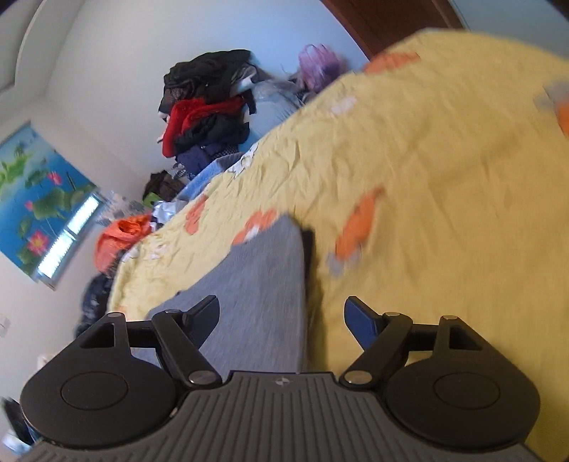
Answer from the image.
As for the surface at (104, 274) and the surface at (363, 363), the farther away is the surface at (104, 274).
In this photo, of the surface at (289, 364) and the surface at (386, 343), the one closer to the camera is the surface at (386, 343).
The photo places the surface at (300, 147) at a depth of 45.3 centimetres.
The photo places the surface at (140, 148) at a depth of 250.7 centimetres.
The surface at (73, 141) lies at roughly 214.3 centimetres from the camera.
The surface at (363, 363) and the surface at (386, 343) sit about 1.4 centimetres from each other.
